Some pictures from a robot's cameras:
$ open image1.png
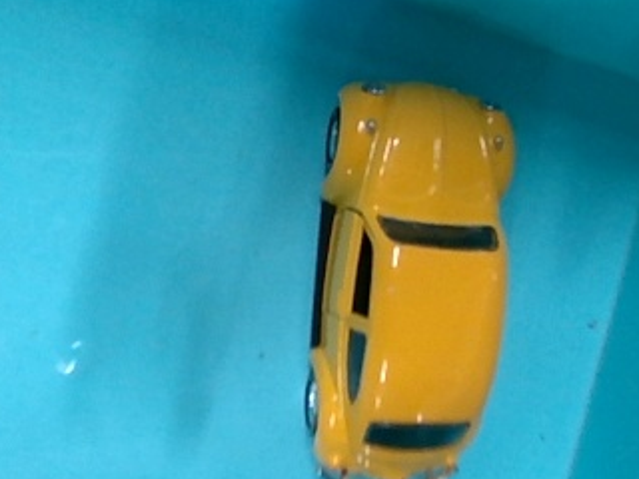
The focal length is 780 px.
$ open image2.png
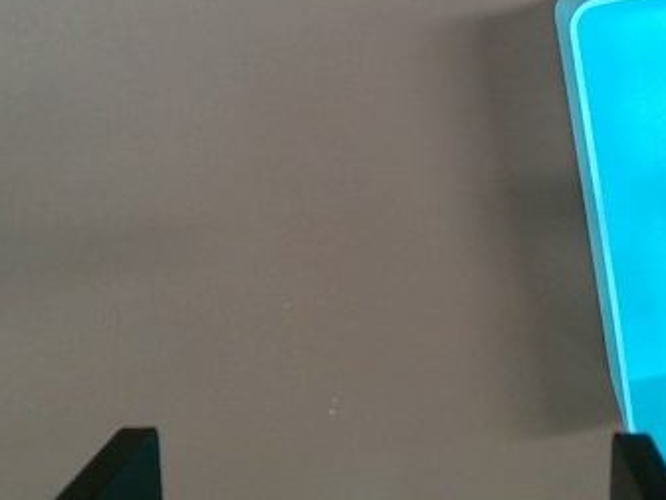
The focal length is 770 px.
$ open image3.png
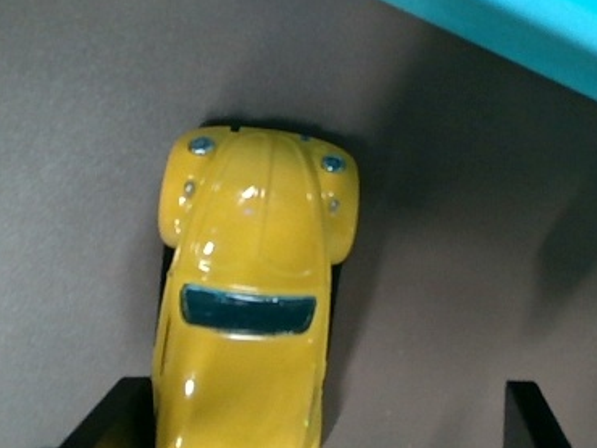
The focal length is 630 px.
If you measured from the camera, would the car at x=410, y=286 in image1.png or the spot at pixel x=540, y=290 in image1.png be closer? car at x=410, y=286 in image1.png
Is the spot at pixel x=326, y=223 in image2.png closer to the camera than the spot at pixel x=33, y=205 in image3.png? no
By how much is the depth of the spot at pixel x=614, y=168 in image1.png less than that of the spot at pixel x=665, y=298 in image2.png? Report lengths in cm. 30.9
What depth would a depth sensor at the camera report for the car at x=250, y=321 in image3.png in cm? 14.6
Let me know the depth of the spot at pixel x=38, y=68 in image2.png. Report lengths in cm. 50.8
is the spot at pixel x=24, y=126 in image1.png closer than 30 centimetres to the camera yes
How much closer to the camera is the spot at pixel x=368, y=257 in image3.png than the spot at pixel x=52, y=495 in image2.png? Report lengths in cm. 48.0
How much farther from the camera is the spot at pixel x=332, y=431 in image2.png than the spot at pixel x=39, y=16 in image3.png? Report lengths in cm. 45.5
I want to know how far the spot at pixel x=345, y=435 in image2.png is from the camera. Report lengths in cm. 61.4
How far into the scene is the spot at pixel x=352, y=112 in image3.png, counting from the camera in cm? 16.6
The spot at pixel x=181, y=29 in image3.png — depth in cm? 15.9
